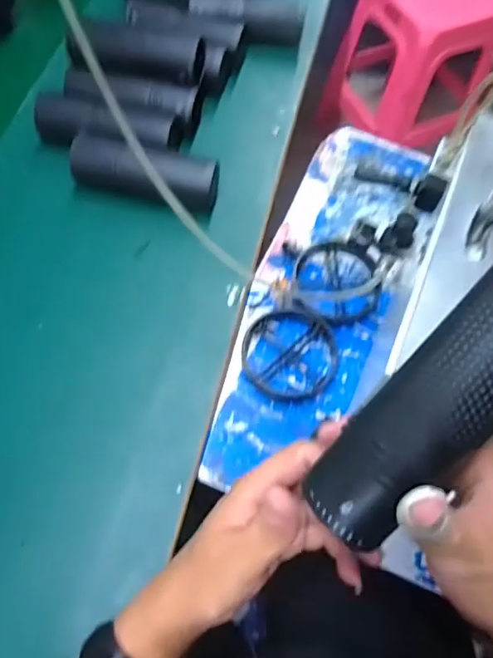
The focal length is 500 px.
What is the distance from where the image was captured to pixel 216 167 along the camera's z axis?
1.892 feet

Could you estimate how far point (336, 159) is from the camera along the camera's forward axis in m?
0.68

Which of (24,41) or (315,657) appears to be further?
(24,41)

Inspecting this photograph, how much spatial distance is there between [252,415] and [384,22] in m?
1.29

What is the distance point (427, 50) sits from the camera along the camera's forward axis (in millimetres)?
1270

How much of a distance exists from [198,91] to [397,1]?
38.68 inches

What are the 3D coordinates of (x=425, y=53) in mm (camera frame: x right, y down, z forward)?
(452, -695, 1272)

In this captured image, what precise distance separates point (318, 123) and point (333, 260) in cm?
121.9

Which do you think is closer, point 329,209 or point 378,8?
point 329,209

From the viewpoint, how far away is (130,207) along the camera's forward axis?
0.59 metres

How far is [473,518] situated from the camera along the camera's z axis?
24.9 cm

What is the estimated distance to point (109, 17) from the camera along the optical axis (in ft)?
2.55

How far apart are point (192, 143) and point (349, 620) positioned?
1.870 feet

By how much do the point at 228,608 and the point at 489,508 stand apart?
6.14 inches

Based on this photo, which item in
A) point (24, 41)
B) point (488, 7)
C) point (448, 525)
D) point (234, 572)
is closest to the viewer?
point (448, 525)

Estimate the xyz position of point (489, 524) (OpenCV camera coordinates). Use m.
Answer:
(0.121, 0.098, 0.252)

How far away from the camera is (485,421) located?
9.39 inches

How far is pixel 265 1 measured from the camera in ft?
2.33

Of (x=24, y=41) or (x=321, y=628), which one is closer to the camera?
(x=321, y=628)

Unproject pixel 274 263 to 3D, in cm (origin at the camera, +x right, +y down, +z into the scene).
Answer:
(3.3, -7.7, 59.9)

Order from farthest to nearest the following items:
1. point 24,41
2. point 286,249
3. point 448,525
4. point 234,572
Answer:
point 24,41
point 286,249
point 234,572
point 448,525

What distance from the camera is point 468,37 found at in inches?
51.16

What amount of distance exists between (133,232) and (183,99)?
179 mm
